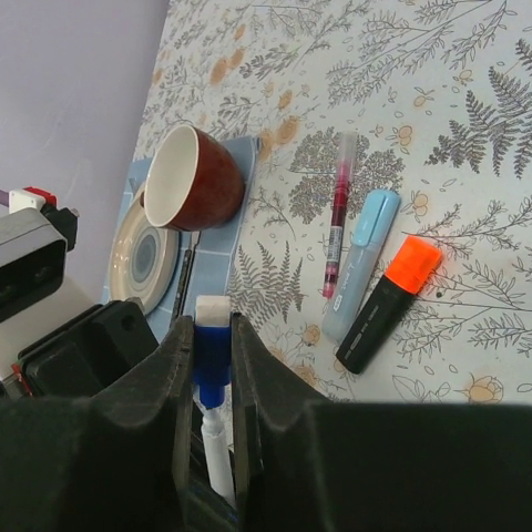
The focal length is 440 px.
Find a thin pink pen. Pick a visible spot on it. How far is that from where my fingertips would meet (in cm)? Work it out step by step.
Where the fingertips would meet: pixel (214, 327), depth ~ 14.9 cm
Thin pink pen: pixel (337, 211), depth ~ 35.9 cm
Ahead = object depth - fingertip depth = 35.9 - 14.9 = 21.0 cm
Right of the fingertips ~ 9.9 cm
Down from the fingertips ~ -6.8 cm
Straight-line distance = sqrt(ahead**2 + right**2 + down**2) = sqrt(21.0**2 + 9.9**2 + (-6.8)**2) = 24.2 cm
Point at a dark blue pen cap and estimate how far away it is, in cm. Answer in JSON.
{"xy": [211, 345], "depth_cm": 14.0}
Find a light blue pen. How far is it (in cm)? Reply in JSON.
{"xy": [359, 263], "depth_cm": 32.4}
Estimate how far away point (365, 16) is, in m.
0.39
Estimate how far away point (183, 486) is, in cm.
9.3
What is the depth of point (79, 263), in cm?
79.5
